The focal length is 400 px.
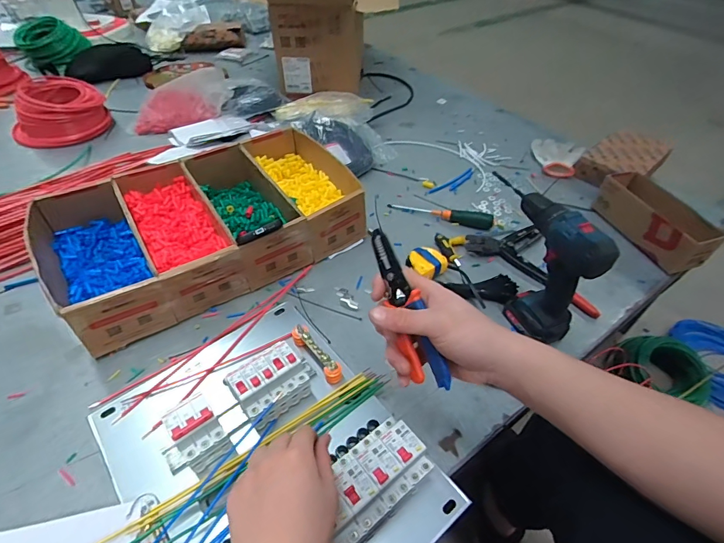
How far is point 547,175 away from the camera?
3.577 feet

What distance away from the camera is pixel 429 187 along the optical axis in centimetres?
100.0

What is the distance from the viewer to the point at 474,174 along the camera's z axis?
1064mm

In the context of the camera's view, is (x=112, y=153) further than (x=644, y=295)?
Yes

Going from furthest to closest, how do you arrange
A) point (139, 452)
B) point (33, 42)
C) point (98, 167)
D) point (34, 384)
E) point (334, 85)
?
1. point (33, 42)
2. point (334, 85)
3. point (98, 167)
4. point (34, 384)
5. point (139, 452)

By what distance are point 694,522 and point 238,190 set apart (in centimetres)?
90.0

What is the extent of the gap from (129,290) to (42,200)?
0.31m

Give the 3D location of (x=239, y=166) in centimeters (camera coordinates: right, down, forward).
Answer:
(-26.7, -23.0, 88.5)

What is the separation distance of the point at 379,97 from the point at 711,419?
4.093 ft

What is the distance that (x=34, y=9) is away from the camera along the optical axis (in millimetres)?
1888

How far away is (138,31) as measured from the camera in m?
1.83

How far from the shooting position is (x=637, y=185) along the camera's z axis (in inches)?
37.48

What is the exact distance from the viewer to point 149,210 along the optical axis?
0.78 meters

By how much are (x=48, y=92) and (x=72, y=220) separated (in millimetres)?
625

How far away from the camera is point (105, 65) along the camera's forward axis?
1.42m

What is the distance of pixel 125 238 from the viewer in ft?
2.54

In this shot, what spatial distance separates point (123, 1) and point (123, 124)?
131.9cm

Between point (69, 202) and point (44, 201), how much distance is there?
0.04 metres

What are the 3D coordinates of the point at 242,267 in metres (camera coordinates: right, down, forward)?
(-0.206, -0.008, 0.696)

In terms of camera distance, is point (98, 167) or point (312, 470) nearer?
point (312, 470)

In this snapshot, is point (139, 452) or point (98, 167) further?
point (98, 167)

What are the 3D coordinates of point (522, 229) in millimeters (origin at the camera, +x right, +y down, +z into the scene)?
(356, -94, 895)

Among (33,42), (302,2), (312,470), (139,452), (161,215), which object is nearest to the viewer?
(312,470)
